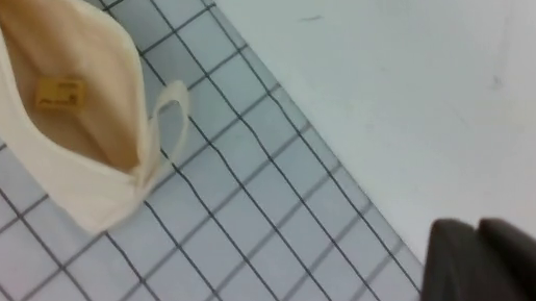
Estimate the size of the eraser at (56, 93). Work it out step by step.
Actual size ≈ 3.6 cm
Endpoints: (35, 93), (85, 95)
Size in pixels = √((85 − 35)² + (95 − 93)²) = 50 px
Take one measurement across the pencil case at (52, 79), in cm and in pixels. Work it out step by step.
Actual size ≈ 10.5 cm
Endpoints: (0, 135), (111, 17)
Size in pixels = √((111 − 0)² + (135 − 17)²) = 162 px
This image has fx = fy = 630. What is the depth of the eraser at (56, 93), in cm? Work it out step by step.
Depth = focal length × actual size ÷ size in pixels = 630 × 3.6 ÷ 50 = 45.4 cm
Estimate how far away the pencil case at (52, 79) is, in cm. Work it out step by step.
Depth = focal length × actual size ÷ size in pixels = 630 × 10.5 ÷ 162 = 40.8 cm
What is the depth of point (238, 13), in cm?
56.9
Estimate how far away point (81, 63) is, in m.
0.462
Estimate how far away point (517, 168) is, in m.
0.455
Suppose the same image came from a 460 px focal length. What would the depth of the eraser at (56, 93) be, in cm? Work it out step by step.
Depth = focal length × actual size ÷ size in pixels = 460 × 3.6 ÷ 50 = 33.1 cm
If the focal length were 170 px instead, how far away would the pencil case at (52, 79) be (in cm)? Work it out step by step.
Depth = focal length × actual size ÷ size in pixels = 170 × 10.5 ÷ 162 = 11.0 cm
